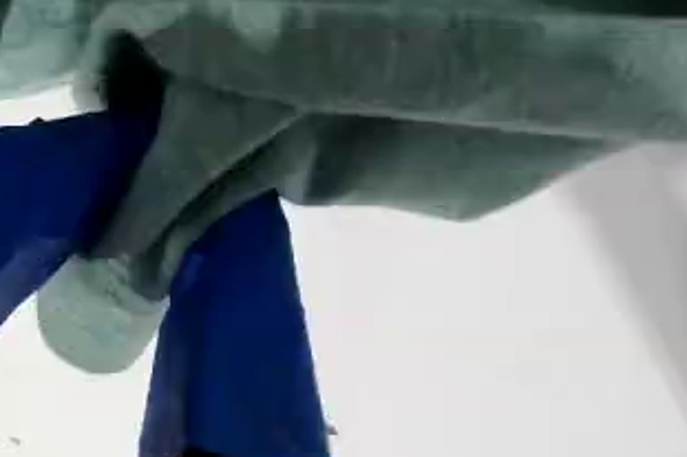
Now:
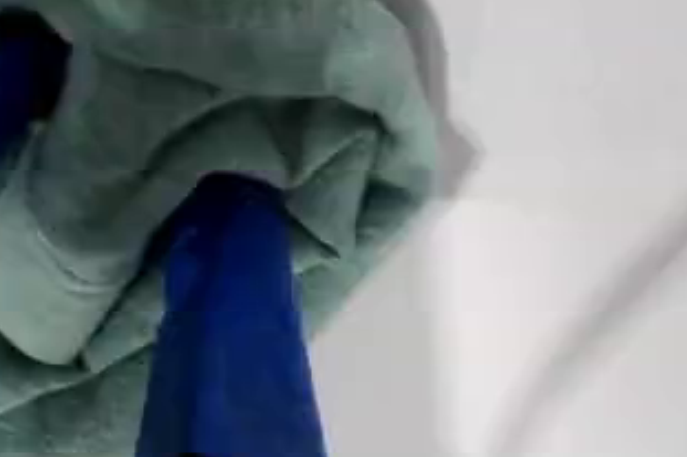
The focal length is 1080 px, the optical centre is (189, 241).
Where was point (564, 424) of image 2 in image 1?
out of view
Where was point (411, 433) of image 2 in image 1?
out of view
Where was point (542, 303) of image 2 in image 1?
out of view
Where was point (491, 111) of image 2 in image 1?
out of view
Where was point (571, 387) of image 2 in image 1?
out of view
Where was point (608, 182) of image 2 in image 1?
out of view
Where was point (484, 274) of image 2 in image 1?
out of view
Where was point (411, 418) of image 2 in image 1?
out of view
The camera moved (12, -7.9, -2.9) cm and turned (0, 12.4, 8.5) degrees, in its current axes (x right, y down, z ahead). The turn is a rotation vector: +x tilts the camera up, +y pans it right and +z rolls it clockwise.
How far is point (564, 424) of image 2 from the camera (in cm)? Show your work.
Match in image 1: out of view, so can't triangulate
Depth ≈ 19.4 cm
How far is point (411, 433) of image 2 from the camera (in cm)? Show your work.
Match in image 1: out of view, so can't triangulate
Depth ≈ 20.4 cm
